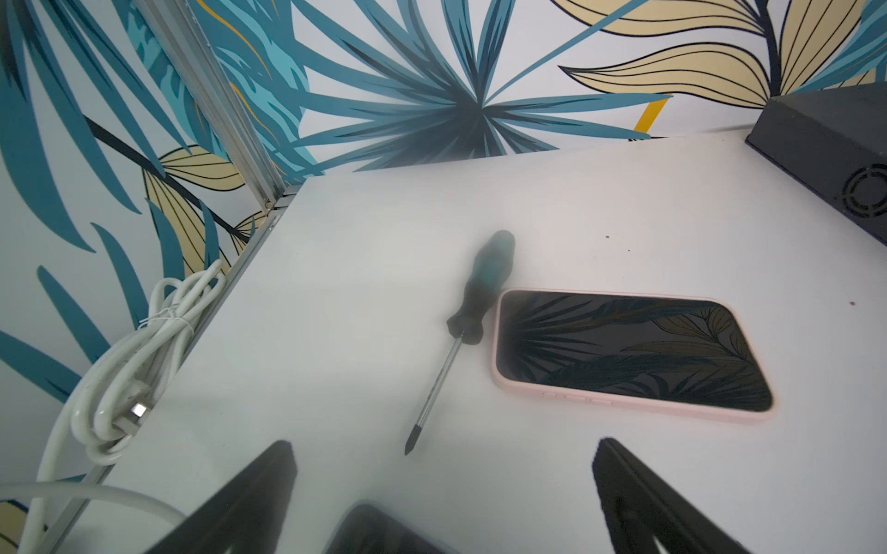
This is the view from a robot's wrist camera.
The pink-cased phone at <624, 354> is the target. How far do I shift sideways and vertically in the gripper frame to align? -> right by 112 mm, then down by 39 mm
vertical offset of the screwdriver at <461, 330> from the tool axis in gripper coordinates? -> down by 42 mm
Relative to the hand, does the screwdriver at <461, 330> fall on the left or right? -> right
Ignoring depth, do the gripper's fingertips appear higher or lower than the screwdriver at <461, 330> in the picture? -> lower
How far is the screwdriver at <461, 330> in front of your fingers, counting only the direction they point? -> 115 mm
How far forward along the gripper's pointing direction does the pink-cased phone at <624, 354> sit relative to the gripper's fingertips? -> 88 mm
